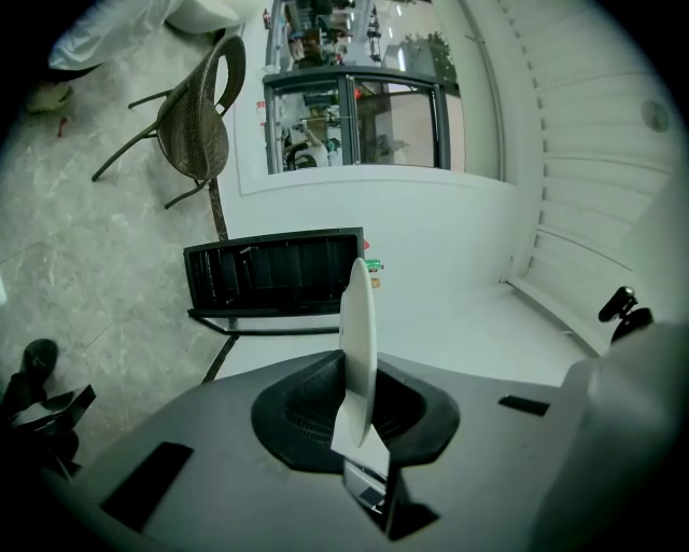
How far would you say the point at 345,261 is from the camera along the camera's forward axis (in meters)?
0.945

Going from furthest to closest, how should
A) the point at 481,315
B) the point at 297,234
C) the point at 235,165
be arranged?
the point at 481,315
the point at 235,165
the point at 297,234

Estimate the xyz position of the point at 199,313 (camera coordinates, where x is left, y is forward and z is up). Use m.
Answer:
(0.786, 0.690, -0.211)

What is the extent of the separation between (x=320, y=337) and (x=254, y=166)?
3.983 ft

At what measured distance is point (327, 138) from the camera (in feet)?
3.379

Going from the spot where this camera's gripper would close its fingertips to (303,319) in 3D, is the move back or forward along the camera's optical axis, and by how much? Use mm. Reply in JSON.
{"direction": "forward", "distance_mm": 862}

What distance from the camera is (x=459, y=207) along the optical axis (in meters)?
1.031

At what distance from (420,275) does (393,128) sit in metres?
1.192

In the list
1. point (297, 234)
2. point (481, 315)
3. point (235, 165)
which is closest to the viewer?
point (297, 234)

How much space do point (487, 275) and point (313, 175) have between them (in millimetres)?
1693

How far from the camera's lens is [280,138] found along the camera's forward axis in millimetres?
1021

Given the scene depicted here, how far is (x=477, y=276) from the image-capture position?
125.6 cm

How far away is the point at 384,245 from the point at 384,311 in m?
0.492

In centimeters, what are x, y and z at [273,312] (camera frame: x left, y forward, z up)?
(33.7, 71.6, -17.8)

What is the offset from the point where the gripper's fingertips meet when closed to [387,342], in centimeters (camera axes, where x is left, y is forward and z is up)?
(-24.3, 83.1, -36.5)

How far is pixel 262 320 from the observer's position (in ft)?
3.166

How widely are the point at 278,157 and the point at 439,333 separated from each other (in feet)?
5.681

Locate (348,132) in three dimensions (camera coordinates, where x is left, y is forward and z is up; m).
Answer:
(-0.016, 0.992, 1.062)

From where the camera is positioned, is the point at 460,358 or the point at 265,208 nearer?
the point at 460,358

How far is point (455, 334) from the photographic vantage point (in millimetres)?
907

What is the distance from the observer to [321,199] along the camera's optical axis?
3.177ft

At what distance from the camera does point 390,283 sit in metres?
1.198

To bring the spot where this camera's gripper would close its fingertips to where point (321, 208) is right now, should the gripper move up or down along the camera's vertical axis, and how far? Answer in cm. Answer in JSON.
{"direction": "up", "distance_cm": 47.0}

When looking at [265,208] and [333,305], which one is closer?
[333,305]

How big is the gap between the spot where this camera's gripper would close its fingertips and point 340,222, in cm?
99.4

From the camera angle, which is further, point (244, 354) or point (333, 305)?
point (244, 354)

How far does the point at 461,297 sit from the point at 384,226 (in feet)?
2.998
